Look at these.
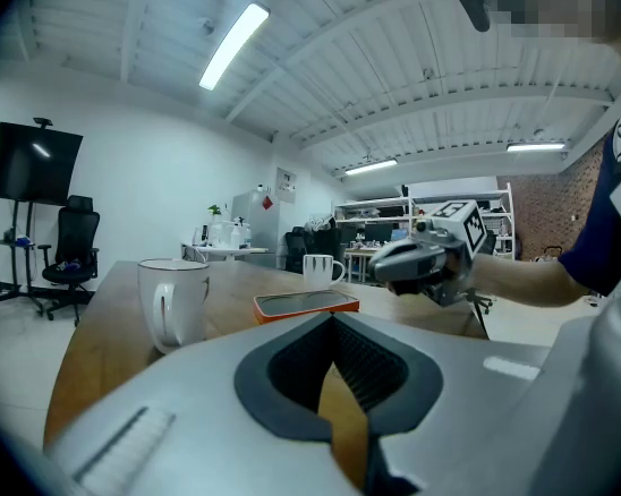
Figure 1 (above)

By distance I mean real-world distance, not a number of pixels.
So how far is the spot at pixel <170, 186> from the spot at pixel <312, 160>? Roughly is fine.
10 feet
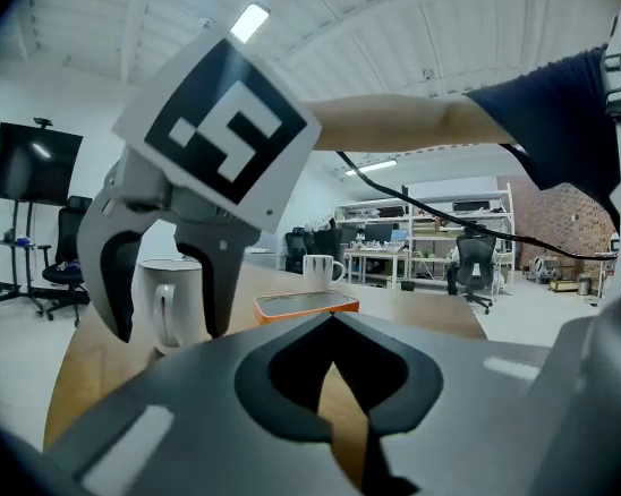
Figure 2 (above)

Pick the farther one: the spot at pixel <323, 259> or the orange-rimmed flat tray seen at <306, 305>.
the spot at pixel <323, 259>
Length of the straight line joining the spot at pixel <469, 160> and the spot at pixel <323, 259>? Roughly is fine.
15 feet
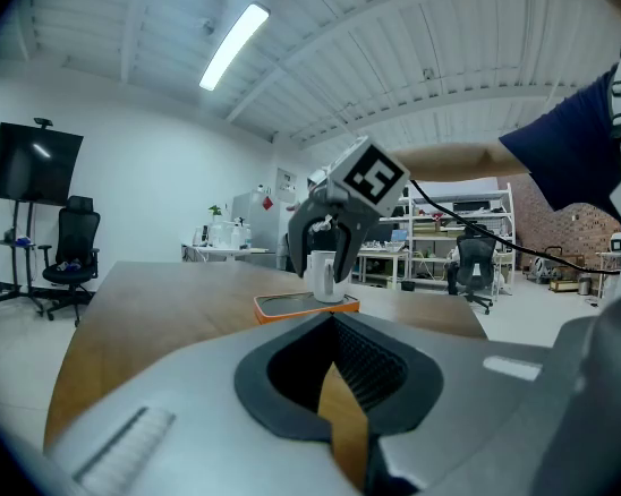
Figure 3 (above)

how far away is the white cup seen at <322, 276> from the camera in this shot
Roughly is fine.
1 foot
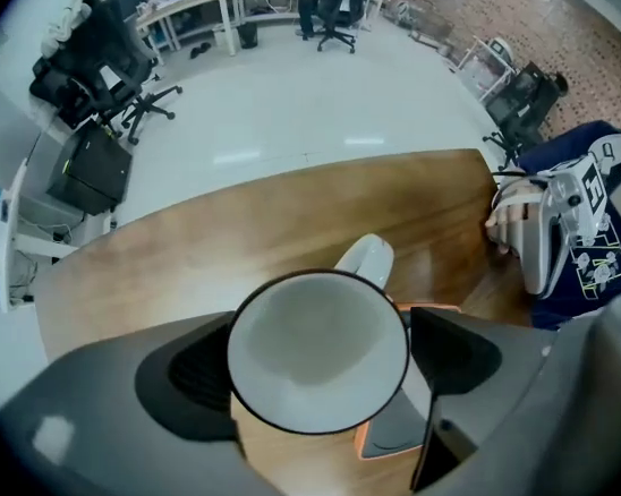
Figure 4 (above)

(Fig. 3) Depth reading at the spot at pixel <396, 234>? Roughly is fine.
9 feet
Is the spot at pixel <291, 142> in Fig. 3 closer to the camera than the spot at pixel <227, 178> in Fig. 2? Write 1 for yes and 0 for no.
0
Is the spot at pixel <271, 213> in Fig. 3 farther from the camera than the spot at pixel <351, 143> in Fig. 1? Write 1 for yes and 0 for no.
0
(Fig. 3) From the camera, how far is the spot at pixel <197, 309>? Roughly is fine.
1 foot
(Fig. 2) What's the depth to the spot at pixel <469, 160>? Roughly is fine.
9 feet
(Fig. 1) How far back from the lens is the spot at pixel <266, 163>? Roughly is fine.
10 feet
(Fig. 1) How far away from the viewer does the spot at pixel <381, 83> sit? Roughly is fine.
5 feet
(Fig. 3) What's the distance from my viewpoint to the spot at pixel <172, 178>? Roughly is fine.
6 feet
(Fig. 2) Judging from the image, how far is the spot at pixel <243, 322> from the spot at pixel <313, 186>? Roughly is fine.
13 feet
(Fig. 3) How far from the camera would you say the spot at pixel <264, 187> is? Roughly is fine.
10 feet
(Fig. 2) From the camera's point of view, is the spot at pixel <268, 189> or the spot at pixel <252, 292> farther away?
the spot at pixel <252, 292>
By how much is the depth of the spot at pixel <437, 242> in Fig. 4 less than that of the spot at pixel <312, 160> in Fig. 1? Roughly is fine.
12 feet
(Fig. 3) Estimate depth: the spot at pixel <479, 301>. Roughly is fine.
6 feet
